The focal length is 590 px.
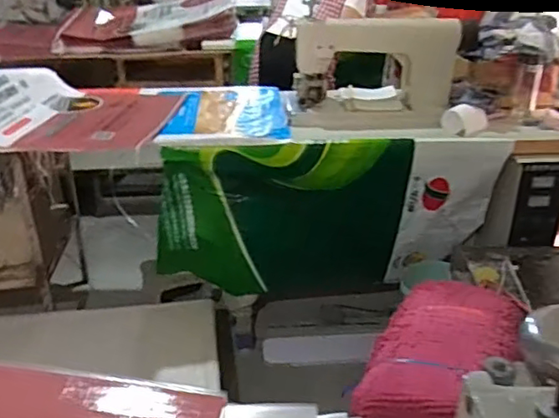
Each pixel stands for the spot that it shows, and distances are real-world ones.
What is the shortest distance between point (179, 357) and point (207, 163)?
543 millimetres

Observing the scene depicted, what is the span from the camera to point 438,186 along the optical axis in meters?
1.610

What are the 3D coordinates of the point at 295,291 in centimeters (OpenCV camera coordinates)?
(5.2, 26.5, 190.9)

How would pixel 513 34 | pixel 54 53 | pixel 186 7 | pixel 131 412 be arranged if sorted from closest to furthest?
1. pixel 131 412
2. pixel 513 34
3. pixel 54 53
4. pixel 186 7

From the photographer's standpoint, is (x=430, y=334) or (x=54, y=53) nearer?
(x=430, y=334)

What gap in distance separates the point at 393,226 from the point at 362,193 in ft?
0.448

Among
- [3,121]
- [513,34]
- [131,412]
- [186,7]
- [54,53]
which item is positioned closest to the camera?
[131,412]

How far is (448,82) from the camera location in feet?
5.475

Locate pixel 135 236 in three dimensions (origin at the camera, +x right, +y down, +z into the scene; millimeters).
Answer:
(-551, 104, 2280)

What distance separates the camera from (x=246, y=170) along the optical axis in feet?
5.522

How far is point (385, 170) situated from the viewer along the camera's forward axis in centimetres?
161.4

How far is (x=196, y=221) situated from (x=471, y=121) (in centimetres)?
81.3

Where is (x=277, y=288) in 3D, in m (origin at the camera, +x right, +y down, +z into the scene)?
(-0.007, 0.256, 1.901)

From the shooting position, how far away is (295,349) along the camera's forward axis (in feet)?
5.985

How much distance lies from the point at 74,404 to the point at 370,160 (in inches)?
44.30

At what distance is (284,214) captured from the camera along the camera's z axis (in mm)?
1770

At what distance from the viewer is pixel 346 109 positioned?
166.6cm

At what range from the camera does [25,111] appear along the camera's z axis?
1.602 m

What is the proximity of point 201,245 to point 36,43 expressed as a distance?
4.851 ft

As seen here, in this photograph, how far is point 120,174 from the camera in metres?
2.510

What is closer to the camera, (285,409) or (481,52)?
(285,409)

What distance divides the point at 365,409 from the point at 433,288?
425mm

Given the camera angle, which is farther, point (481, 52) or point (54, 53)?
point (54, 53)
